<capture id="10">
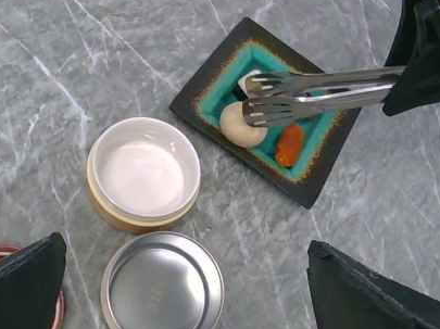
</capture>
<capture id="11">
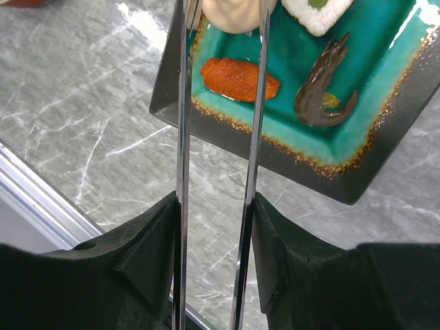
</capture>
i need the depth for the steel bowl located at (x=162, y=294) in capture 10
That's 40.8 cm.

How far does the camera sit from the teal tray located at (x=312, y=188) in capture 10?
Roughly 51.9 cm.

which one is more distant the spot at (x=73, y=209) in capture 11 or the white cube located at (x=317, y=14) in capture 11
The spot at (x=73, y=209) in capture 11, it's more distant.

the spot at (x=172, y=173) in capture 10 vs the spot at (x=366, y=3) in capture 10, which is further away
the spot at (x=366, y=3) in capture 10

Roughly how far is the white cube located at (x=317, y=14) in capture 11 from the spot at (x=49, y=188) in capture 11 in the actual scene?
Around 38.6 cm, point to point.

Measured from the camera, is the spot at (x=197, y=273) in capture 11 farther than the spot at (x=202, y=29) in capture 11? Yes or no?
Yes

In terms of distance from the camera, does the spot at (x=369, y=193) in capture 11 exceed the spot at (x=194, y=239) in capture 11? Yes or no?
No

